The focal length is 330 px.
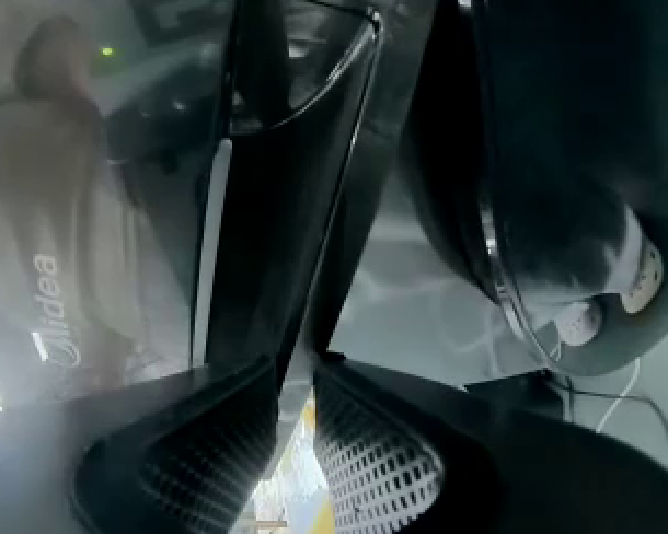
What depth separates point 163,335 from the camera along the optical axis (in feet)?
0.387

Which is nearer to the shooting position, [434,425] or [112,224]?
[434,425]

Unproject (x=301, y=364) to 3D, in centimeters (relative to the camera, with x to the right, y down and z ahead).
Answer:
(-1.1, 3.3, 11.3)

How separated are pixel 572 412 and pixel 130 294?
0.847 meters

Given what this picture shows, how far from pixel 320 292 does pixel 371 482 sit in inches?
2.31

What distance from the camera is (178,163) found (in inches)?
3.62

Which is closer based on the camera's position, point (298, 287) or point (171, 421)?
point (171, 421)

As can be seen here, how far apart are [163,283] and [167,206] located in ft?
0.093

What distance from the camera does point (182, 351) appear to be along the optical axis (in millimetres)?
121

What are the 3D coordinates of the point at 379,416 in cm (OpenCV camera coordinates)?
(1.2, 3.8, 8.5)

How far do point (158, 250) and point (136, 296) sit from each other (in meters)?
0.022

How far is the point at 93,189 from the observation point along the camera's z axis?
92 millimetres

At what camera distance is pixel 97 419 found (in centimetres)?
6.3

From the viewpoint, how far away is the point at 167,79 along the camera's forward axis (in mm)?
80

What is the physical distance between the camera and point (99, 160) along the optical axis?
3.47 inches

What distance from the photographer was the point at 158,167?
0.092 metres

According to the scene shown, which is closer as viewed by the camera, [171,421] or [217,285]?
[171,421]

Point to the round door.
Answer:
(588, 18)
